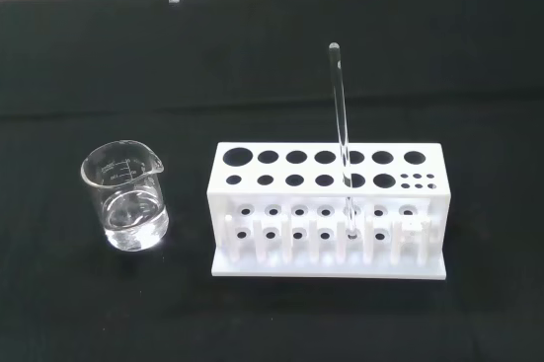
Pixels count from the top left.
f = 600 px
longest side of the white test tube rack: 22.7 cm
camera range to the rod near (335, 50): 46.4 cm
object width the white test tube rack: 13.2 cm
